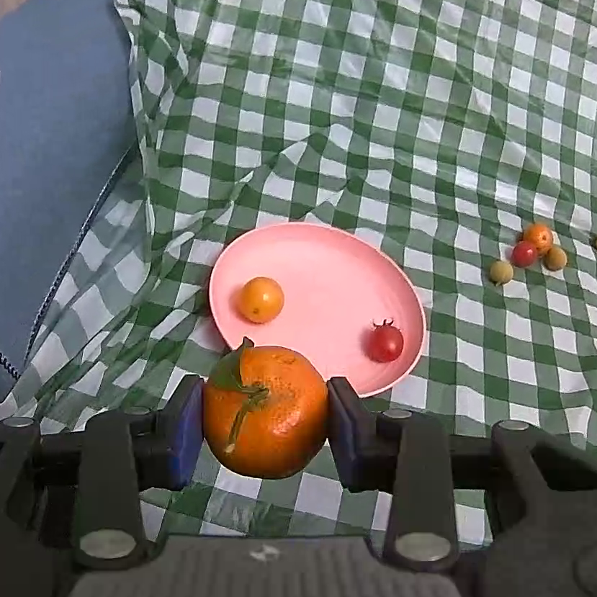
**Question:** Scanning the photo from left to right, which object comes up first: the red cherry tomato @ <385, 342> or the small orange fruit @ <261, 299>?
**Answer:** the small orange fruit

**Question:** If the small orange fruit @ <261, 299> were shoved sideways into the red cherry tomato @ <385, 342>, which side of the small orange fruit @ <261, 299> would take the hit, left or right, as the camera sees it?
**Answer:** right

